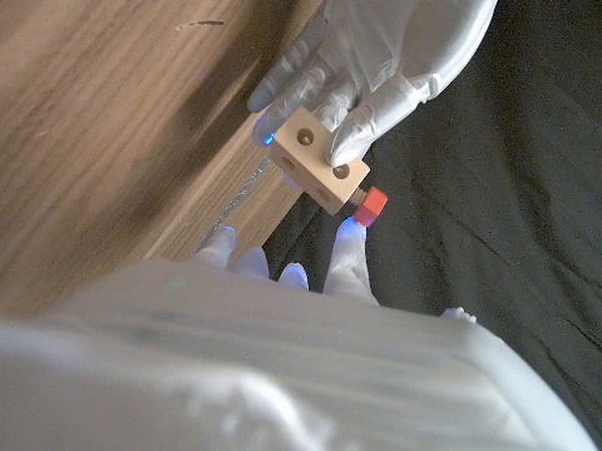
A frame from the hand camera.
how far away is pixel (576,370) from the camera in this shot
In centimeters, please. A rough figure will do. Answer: 55 cm
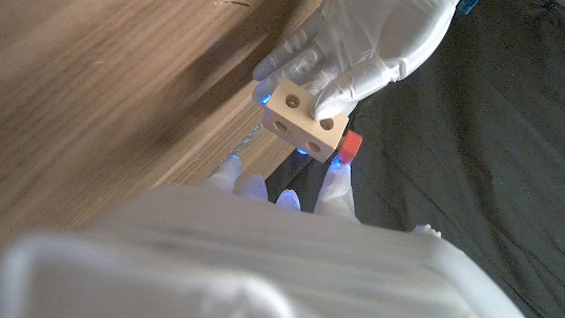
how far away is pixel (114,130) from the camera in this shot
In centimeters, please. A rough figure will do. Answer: 21 cm
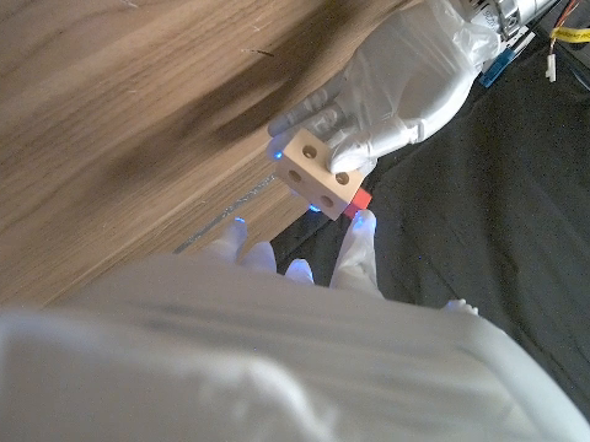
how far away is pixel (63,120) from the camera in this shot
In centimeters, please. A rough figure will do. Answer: 19 cm
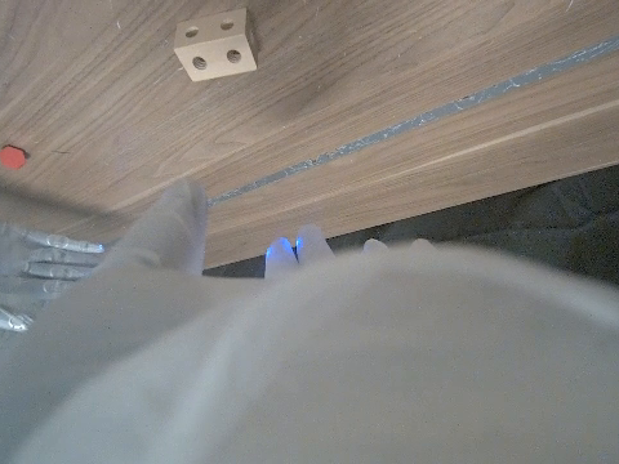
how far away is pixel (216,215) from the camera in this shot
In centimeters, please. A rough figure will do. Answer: 55 cm
